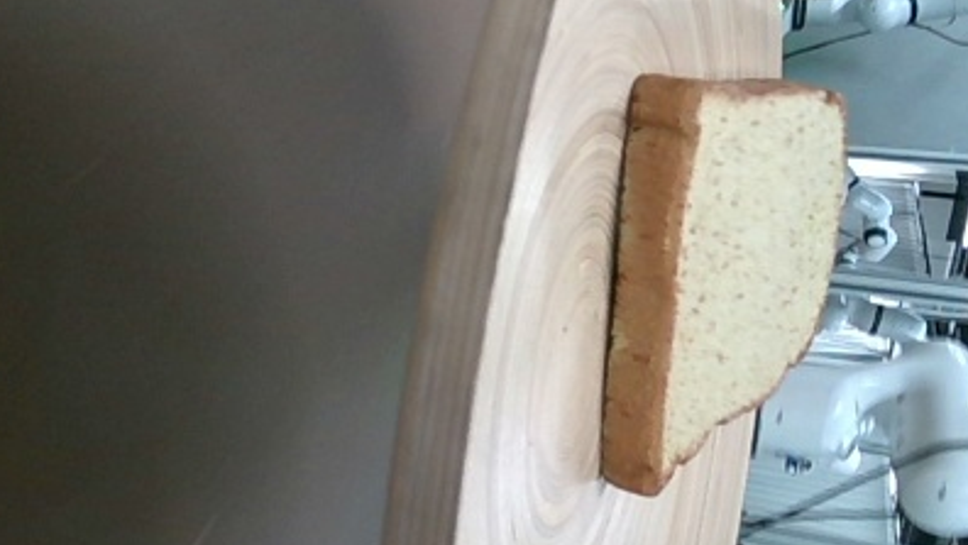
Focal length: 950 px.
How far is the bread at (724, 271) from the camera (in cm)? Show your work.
True span ≈ 9.0 cm
Endpoints: (713, 431), (739, 82)
Apparent span = √((739 - 713)² + (431 - 82)²) = 350 px
Depth = focal length · true span / apparent span = 950 · 9.0 / 350 = 24.4 cm
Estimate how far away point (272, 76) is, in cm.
28.4
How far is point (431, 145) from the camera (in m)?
0.415
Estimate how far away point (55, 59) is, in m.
0.200
